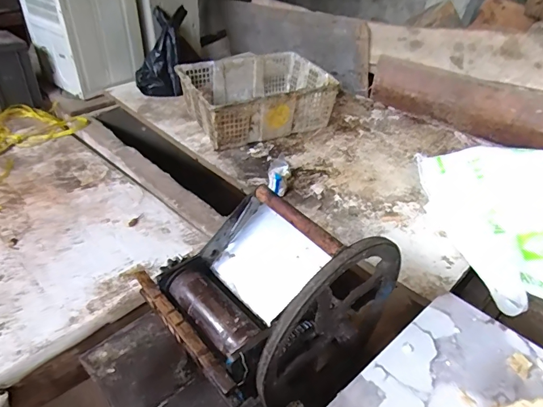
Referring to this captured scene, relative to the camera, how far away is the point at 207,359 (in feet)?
1.621

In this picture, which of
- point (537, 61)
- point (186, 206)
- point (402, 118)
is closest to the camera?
point (186, 206)

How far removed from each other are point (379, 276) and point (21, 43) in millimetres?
1499

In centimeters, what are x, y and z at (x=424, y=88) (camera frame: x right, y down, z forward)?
(56.1, -42.4, 150.1)

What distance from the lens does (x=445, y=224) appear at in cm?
101.4

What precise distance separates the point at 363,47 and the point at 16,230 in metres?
1.340

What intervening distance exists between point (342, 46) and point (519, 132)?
0.732 metres

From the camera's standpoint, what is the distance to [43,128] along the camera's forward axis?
1.437m

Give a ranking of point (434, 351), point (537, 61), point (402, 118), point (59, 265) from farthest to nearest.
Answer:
point (402, 118) → point (537, 61) → point (59, 265) → point (434, 351)

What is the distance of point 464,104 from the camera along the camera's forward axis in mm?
1424

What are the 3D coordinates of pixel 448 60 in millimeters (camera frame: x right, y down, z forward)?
(614, -497, 1416)

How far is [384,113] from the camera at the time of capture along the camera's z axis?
1.541 m

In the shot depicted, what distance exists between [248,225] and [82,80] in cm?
132.2

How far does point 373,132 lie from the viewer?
4.668ft

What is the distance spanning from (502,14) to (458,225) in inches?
70.64

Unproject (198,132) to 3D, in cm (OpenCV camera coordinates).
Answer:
(-24.4, -23.5, 136.0)

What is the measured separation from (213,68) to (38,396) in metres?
1.098

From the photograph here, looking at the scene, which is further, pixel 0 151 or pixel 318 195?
pixel 0 151

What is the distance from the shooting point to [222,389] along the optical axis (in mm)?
466

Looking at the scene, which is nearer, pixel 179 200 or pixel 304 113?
pixel 179 200

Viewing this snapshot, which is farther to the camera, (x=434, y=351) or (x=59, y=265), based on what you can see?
(x=59, y=265)

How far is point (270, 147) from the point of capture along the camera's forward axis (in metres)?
1.326

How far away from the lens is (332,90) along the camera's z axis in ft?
4.486
